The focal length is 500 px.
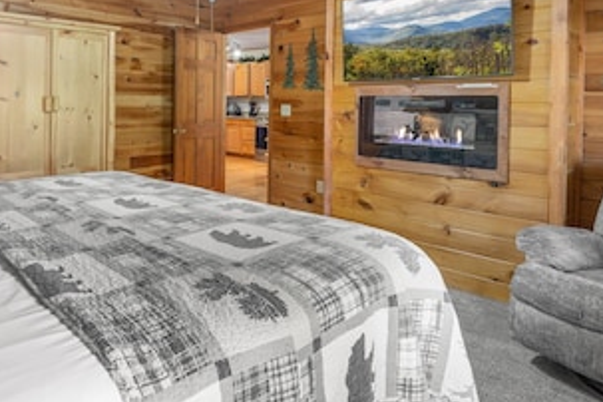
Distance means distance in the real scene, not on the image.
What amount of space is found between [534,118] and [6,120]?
3.58 meters

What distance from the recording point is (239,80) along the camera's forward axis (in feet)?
31.2

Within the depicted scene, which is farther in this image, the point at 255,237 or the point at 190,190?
the point at 190,190

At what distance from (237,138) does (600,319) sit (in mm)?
8133

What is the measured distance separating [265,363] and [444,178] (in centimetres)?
280

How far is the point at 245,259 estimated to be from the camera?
1431mm

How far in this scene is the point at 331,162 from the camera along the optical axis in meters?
4.14

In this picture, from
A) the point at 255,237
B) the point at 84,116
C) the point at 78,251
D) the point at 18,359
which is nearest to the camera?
the point at 18,359

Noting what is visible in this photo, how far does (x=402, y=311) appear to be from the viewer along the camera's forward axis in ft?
5.15

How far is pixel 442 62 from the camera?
3481mm

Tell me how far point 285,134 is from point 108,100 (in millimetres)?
1906

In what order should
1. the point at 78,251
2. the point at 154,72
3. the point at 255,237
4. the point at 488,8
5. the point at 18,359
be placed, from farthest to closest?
1. the point at 154,72
2. the point at 488,8
3. the point at 255,237
4. the point at 78,251
5. the point at 18,359

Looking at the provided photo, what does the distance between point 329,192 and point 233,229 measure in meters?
2.49

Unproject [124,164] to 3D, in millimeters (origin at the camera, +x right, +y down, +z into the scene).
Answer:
(-1824, -376, 4821)

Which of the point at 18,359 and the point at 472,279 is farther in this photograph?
the point at 472,279

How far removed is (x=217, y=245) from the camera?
5.06ft

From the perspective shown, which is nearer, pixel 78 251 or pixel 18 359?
pixel 18 359

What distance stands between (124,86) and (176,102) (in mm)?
589

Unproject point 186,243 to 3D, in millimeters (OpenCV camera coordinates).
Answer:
(-371, 127, 1537)

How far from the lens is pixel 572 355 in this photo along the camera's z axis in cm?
248

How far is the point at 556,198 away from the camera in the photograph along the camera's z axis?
3.29 m

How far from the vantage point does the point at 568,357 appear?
250 cm

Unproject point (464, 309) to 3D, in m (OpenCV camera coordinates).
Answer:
(0.91, 0.61, 3.37)
